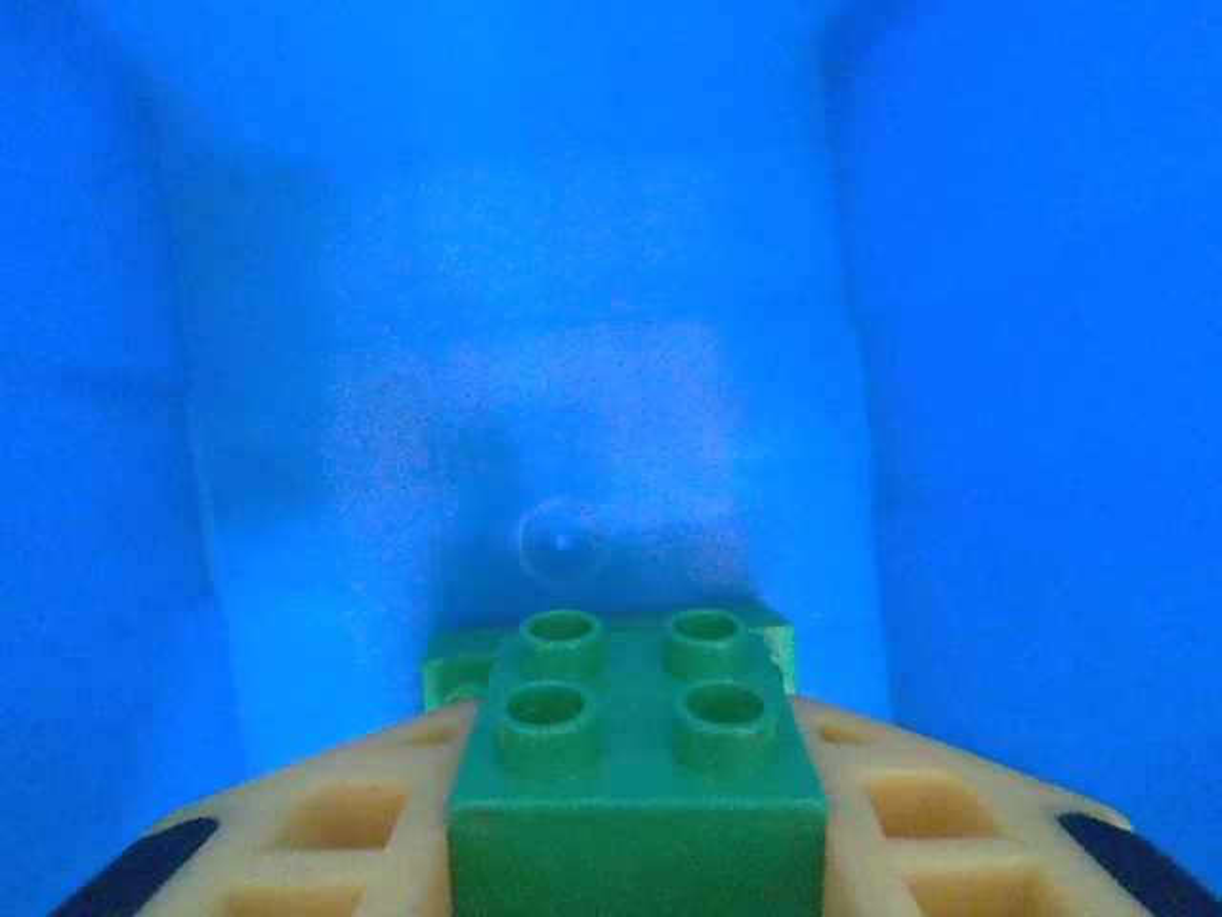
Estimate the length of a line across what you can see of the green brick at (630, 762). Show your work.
Real size ~ 3.1 cm
Opposite edges: (463, 762), (812, 762)
Size in pixels = 812 - 463 = 349 px
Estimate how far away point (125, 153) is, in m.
0.12
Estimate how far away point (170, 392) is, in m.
0.12
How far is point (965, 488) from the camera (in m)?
0.12
